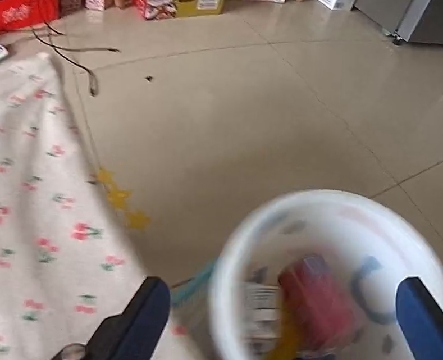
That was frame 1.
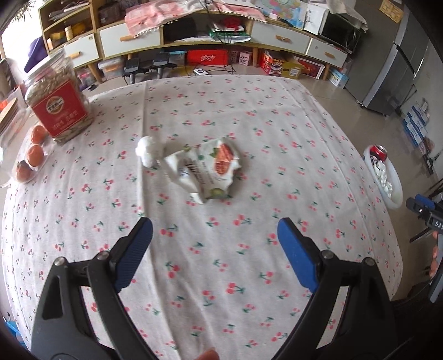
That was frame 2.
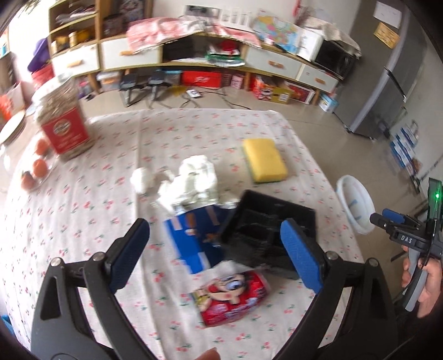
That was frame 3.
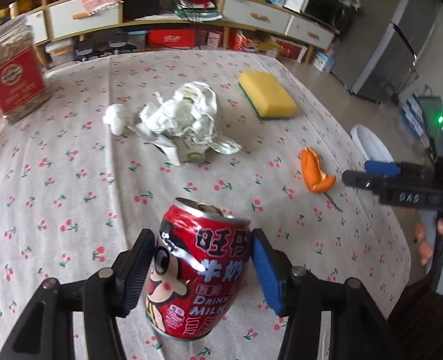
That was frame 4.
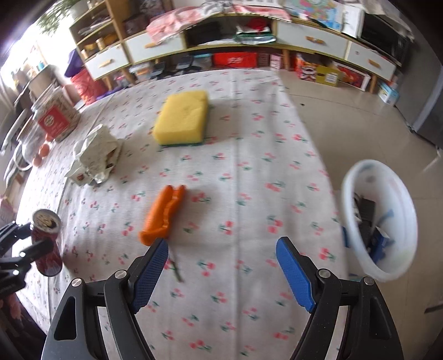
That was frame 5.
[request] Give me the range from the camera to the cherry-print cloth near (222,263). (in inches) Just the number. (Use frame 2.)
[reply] 6.1
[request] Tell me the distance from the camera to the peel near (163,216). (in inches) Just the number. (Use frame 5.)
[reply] 6.1
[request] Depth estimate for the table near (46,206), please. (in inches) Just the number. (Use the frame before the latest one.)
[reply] 5.4
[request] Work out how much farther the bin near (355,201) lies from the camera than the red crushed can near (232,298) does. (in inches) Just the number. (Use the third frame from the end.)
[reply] 10.5
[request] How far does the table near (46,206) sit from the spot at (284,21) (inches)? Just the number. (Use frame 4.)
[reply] 57.2
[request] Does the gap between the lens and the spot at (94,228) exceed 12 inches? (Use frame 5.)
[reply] No.
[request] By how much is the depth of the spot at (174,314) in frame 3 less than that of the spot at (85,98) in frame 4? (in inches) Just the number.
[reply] 2.3
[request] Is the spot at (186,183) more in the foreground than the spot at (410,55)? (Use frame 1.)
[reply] Yes.
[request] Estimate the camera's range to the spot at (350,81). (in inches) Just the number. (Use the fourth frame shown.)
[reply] 50.4
